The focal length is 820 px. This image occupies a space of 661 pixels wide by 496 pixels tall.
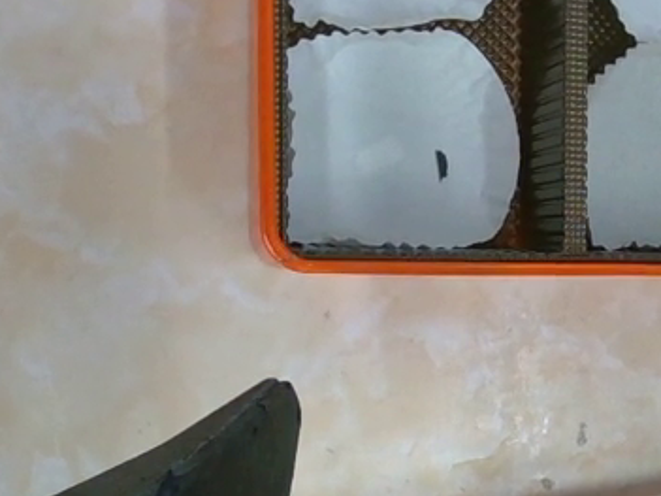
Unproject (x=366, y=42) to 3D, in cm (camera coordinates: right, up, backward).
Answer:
(1.4, 7.5, -30.7)

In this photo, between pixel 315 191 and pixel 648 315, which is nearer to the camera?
pixel 315 191

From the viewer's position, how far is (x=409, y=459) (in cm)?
31.6

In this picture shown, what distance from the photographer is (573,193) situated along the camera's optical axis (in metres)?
0.278

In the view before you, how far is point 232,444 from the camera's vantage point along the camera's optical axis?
0.377 ft

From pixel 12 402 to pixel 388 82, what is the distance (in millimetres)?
171

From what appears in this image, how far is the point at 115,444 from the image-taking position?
30.0cm

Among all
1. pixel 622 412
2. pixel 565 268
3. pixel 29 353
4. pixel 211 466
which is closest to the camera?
pixel 211 466

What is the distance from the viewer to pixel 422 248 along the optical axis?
0.940 ft

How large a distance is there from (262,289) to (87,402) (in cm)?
7.0

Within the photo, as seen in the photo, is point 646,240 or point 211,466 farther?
point 646,240

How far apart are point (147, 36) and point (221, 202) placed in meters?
0.062

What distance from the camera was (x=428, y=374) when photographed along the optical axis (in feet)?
1.041

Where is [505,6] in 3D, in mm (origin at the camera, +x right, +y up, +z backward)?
(68, 94, -315)

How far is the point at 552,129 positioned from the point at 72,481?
0.208m

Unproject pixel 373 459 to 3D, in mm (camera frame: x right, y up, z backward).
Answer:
(17, -82, -314)

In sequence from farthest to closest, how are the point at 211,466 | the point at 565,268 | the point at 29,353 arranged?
1. the point at 29,353
2. the point at 565,268
3. the point at 211,466

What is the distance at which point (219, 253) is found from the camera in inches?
12.05

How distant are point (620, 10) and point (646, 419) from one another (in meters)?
0.173

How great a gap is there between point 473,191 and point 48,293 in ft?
0.501

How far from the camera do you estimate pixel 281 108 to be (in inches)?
10.41

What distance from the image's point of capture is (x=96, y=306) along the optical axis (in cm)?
29.9

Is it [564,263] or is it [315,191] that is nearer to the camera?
[564,263]
